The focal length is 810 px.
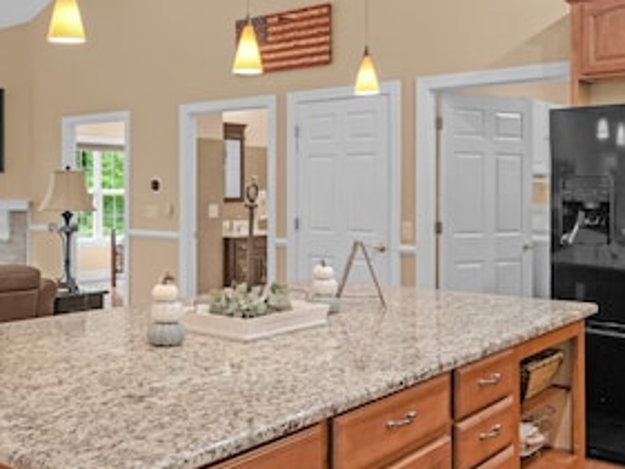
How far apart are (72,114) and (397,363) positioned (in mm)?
6179

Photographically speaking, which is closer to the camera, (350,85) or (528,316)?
(528,316)

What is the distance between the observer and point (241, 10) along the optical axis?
20.6 feet

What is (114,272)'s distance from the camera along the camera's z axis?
9.83 meters

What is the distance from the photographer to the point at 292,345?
7.49ft

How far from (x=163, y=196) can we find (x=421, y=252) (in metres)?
2.54

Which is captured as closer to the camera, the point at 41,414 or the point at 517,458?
the point at 41,414

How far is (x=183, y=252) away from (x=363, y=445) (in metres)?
5.03

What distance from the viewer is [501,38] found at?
16.4 feet

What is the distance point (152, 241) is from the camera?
694cm

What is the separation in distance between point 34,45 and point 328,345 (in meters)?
6.70

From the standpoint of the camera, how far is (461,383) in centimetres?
228

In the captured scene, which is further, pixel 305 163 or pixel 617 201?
pixel 305 163

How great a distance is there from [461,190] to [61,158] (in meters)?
4.16

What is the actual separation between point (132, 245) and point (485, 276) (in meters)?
3.20

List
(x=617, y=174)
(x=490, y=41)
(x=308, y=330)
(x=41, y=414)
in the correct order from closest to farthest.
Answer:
(x=41, y=414), (x=308, y=330), (x=617, y=174), (x=490, y=41)

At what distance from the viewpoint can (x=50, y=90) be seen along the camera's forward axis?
776 centimetres

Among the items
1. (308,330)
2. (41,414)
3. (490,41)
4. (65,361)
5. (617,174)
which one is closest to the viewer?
(41,414)

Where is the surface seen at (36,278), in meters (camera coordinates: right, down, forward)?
(-1.67, 0.27, 4.74)

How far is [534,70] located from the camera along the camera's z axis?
4854 mm

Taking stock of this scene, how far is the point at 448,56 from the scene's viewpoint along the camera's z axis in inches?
205

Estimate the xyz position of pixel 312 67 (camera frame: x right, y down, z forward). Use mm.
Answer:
(-11, -1214, 5850)

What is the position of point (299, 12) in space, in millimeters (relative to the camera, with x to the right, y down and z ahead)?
(-108, -1632, 5880)
